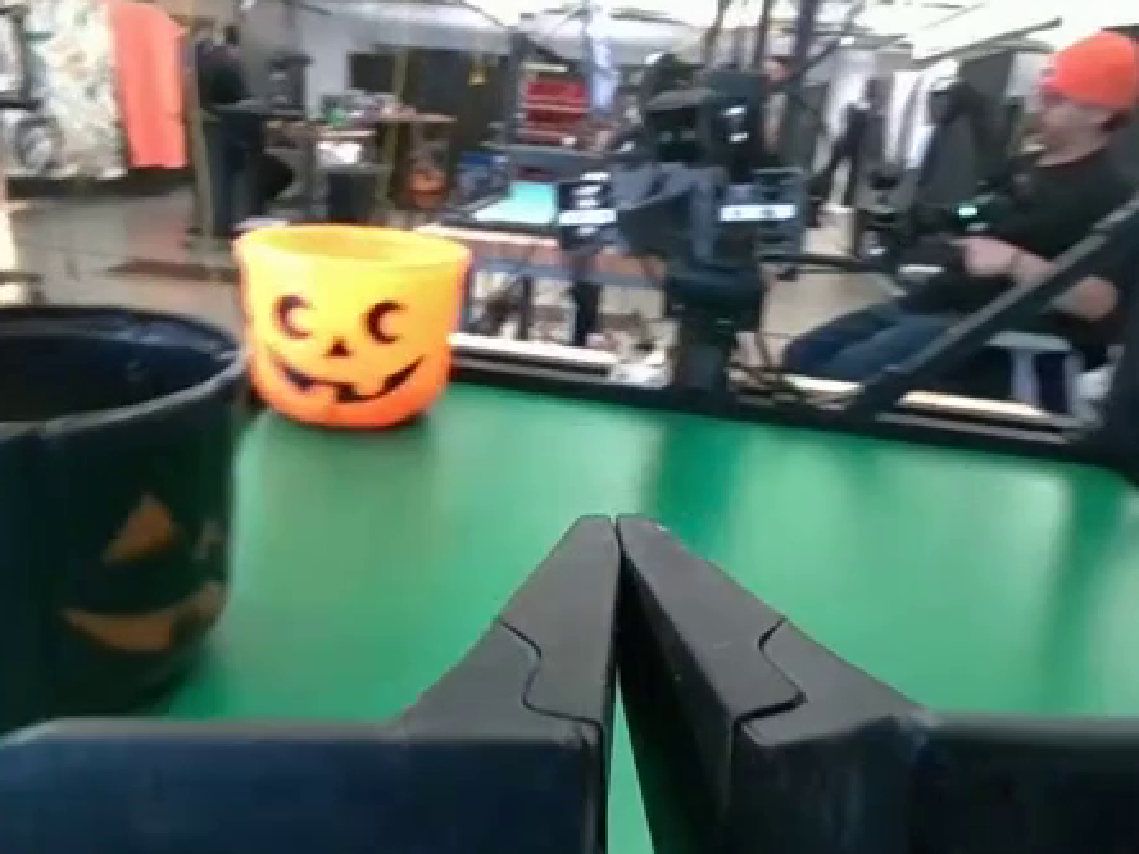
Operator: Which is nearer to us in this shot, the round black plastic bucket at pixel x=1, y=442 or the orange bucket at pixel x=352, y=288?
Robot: round black plastic bucket
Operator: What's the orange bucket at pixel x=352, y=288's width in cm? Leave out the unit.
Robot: 15.1
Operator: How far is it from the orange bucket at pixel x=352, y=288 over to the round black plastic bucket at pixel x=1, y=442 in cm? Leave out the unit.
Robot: 34.6
